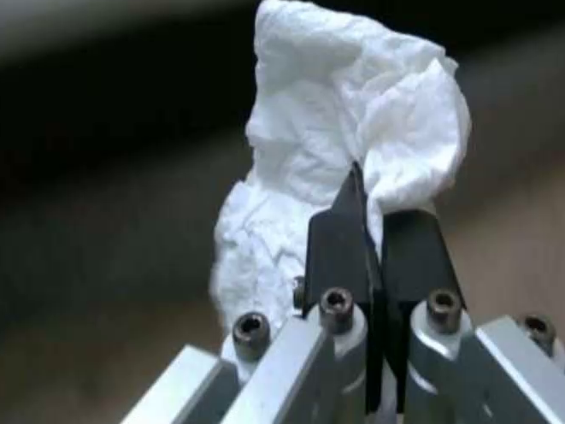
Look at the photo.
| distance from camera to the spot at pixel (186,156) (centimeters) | 48 |
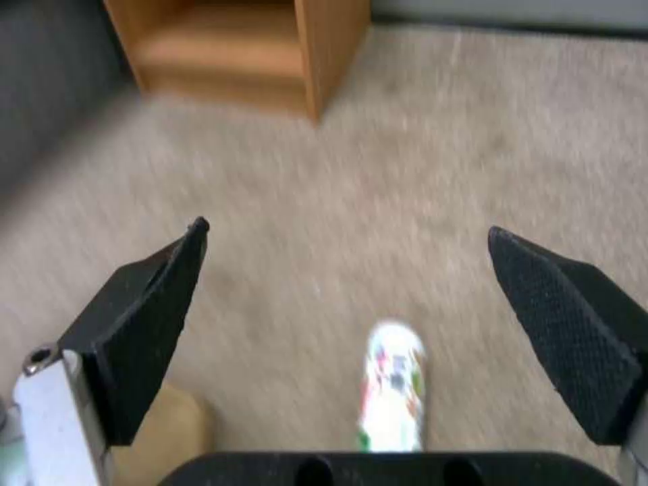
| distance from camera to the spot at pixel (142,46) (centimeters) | 58 |
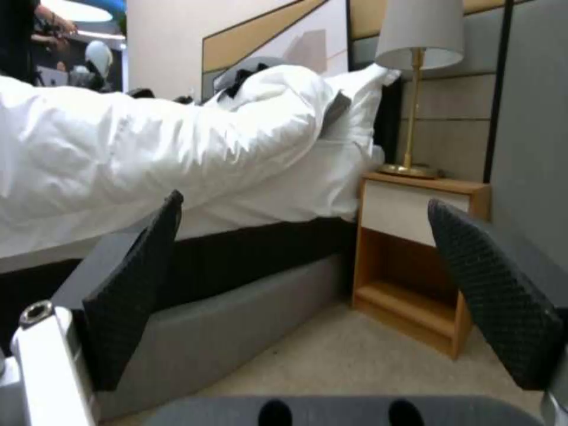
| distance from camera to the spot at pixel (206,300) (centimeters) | 71 |
